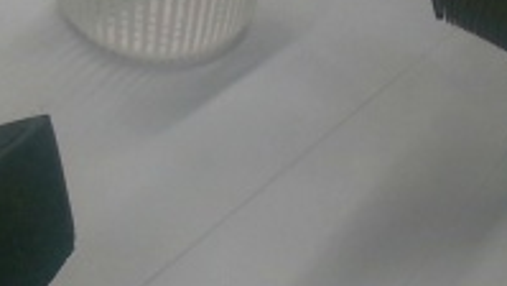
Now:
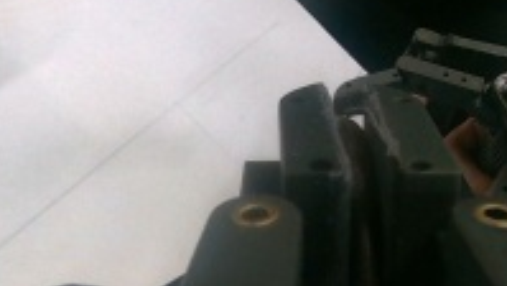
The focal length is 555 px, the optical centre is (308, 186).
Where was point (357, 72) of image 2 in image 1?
out of view
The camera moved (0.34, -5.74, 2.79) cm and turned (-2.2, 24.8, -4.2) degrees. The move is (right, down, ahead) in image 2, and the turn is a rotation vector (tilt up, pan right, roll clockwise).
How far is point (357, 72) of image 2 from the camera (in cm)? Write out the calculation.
Same point in image 1: out of view, so can't triangulate
Depth: about 57.9 cm
